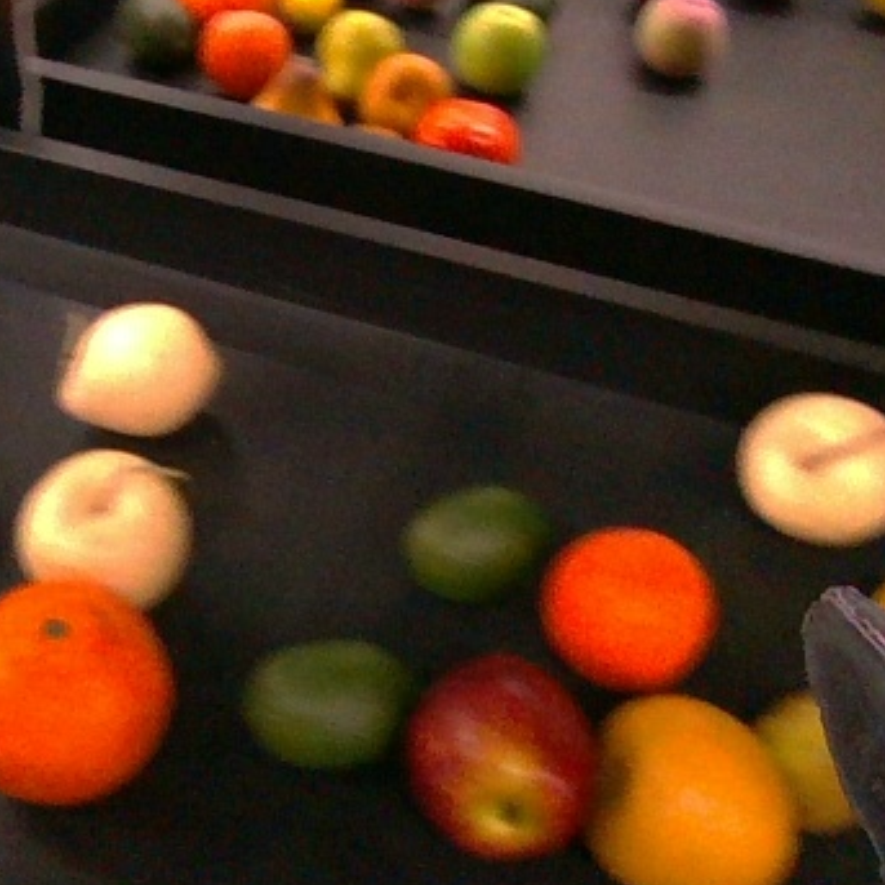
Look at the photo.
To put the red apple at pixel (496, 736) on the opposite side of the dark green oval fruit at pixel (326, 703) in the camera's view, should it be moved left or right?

left

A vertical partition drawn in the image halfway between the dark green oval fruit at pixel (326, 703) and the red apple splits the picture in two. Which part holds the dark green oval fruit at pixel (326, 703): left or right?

left

